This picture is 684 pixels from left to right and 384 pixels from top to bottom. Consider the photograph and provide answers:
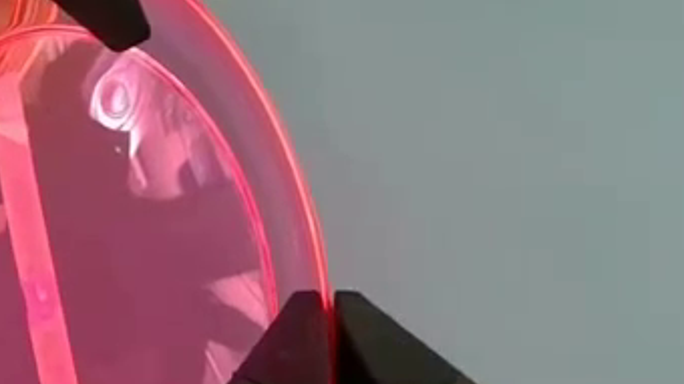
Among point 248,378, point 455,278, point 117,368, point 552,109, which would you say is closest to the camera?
point 248,378

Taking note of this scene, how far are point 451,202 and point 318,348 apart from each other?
0.126 m

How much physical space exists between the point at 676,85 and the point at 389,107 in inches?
3.69

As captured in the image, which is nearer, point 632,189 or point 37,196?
point 37,196

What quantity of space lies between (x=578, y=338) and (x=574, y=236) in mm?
30

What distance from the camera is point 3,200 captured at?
16.2 cm

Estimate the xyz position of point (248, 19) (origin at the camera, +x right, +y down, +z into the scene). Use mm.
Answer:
(-31, -55, 211)

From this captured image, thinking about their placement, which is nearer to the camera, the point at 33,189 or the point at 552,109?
the point at 33,189

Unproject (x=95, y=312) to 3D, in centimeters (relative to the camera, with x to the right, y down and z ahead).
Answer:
(-6.0, 2.9, 15.3)

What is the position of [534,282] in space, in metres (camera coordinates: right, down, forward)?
(0.055, 0.027, 0.198)

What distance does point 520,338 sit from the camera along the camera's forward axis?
19.2cm

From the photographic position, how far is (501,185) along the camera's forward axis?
0.676 feet

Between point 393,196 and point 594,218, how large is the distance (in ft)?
0.200

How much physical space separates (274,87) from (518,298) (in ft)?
0.315

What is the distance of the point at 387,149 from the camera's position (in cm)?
20.4

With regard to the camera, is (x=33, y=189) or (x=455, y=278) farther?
(x=455, y=278)

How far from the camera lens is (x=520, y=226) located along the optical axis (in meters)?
0.203

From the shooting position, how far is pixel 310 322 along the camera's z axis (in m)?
0.091

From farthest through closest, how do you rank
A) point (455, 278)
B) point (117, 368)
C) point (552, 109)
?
1. point (552, 109)
2. point (455, 278)
3. point (117, 368)

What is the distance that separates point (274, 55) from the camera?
0.685 ft

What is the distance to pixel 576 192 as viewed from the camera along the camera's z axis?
0.209 meters

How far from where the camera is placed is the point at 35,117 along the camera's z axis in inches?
6.39

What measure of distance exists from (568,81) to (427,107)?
4.7 cm
